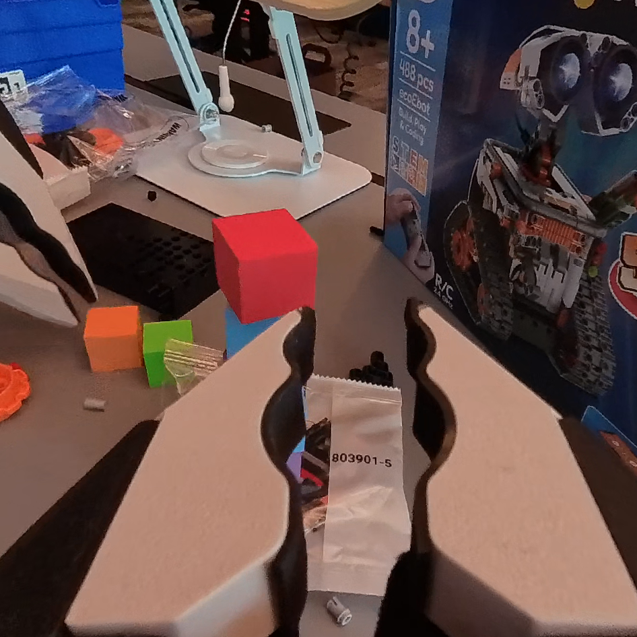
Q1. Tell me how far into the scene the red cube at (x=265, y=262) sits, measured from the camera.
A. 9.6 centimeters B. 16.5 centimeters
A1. B

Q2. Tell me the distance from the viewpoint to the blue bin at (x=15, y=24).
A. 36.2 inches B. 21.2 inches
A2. B

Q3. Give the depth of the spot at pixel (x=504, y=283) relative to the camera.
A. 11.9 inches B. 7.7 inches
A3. A

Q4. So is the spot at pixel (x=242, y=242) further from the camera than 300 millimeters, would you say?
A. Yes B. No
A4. B

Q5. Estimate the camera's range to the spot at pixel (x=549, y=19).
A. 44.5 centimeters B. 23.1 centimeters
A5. B

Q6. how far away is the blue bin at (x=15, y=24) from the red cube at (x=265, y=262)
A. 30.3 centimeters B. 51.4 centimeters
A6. B

